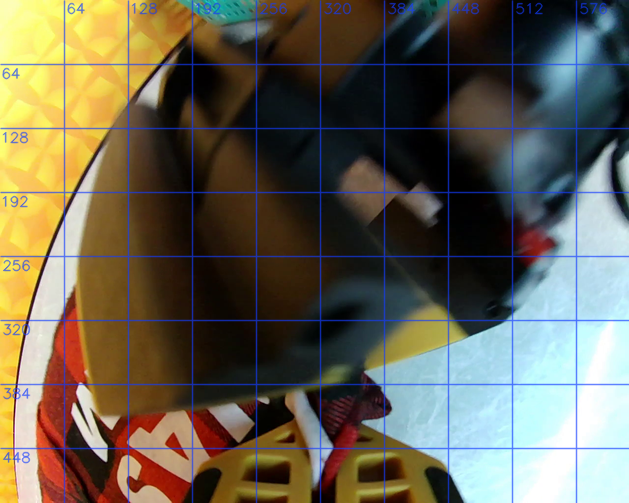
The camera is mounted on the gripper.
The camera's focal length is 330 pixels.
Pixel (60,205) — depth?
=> 0.276 meters
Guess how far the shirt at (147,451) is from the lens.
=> 0.161 meters
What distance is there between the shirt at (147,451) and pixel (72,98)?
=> 0.341 meters
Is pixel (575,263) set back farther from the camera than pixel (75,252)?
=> no
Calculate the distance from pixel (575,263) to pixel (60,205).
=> 0.448 meters
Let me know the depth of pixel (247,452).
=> 0.066 meters
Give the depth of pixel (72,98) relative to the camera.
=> 0.237 meters
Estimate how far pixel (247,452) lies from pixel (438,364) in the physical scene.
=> 0.098 meters
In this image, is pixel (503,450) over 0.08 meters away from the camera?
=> yes
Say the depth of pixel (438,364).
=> 0.134 meters
